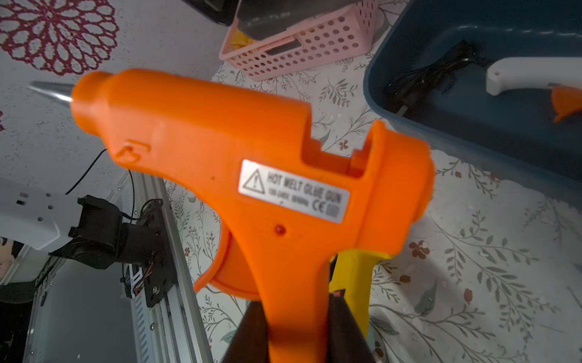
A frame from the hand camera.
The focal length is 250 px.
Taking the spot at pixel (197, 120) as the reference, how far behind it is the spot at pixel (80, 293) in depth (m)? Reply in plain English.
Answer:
The gap is 0.579 m.
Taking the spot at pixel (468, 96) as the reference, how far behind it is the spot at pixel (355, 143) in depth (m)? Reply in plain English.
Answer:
The gap is 0.068 m.
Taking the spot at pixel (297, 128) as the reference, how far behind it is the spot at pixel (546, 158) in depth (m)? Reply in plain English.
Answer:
The gap is 0.151 m.
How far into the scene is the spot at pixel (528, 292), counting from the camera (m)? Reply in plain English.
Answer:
Estimated at 0.192 m.
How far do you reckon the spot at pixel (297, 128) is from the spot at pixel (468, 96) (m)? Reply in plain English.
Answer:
Around 0.281 m, point to point.
